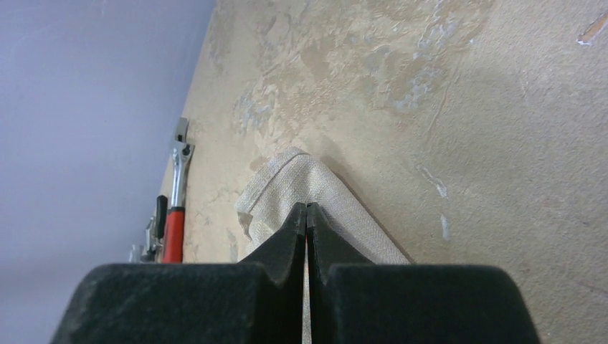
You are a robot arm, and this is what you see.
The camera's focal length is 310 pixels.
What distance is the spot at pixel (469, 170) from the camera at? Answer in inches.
~4.3 inches.
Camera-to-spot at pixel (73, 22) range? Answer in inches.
~15.4 inches.
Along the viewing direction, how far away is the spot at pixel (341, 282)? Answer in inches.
~1.3 inches.
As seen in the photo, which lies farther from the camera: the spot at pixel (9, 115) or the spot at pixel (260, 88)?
The spot at pixel (9, 115).
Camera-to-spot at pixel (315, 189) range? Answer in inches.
~6.2 inches.
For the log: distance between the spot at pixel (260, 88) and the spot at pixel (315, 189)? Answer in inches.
~5.2 inches.
